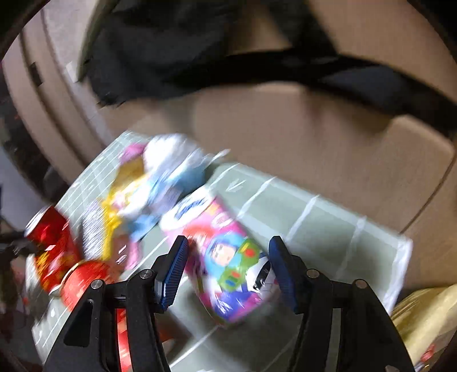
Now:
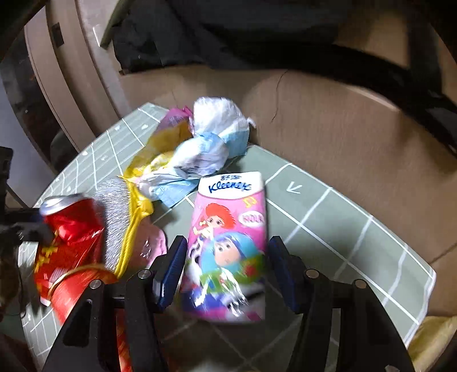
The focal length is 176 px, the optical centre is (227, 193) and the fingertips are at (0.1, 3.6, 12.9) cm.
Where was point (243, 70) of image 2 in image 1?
[180, 96]
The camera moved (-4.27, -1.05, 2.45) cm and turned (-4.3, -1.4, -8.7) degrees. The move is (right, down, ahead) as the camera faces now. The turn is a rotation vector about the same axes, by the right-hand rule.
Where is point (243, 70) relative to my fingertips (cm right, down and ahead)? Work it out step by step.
Match in image 1: (180, 96)
Lens distortion: too large to triangulate
Depth by eye ≈ 13.5 cm
Right of the camera ≈ 1.5 cm
Down from the camera ≈ -11.5 cm
From the fingertips = (right, down, depth) - fingertips = (1.5, -11.5, 13.5) - (0.1, 3.6, 12.9) = (1.4, -15.1, 0.6) cm
If I closed now, would that point be between the fingertips? no
